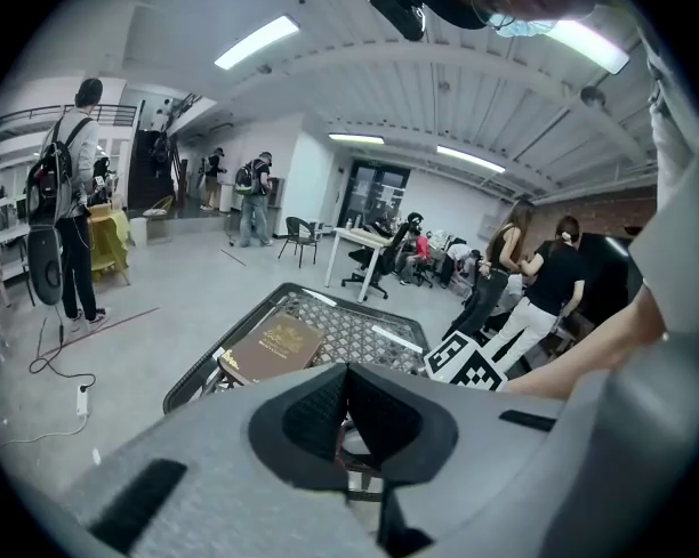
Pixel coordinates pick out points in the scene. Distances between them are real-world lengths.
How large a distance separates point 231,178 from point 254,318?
5.03 m

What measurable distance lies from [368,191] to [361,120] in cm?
195.6

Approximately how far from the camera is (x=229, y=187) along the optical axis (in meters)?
3.38

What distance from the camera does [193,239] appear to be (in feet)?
7.59

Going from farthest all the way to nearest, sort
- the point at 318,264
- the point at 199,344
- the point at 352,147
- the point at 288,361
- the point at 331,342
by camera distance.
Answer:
the point at 352,147, the point at 318,264, the point at 199,344, the point at 331,342, the point at 288,361

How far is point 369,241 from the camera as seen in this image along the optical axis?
1767 mm

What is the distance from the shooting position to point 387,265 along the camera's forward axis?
6.682 feet

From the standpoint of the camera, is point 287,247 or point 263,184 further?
point 287,247

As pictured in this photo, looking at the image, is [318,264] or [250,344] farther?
[318,264]

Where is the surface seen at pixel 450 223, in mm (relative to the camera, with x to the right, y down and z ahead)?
(2600, -1435, 3961)

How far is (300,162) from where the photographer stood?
3121 millimetres

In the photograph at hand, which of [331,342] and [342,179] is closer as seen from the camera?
[331,342]

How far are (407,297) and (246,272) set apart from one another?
234.2 centimetres

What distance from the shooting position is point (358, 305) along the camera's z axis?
2.340ft

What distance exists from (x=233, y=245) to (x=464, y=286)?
460.0 centimetres

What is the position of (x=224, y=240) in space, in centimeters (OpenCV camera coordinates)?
(-225.9, -70.7, 265.2)

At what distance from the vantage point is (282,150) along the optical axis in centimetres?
291.4

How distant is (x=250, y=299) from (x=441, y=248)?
11.123ft

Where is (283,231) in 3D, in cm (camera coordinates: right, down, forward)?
(-144.3, -106.2, 356.3)

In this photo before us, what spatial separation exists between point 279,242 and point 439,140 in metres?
3.63

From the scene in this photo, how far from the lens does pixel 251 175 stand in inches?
85.94

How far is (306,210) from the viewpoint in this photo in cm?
392.1

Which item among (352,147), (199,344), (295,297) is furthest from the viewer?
(352,147)
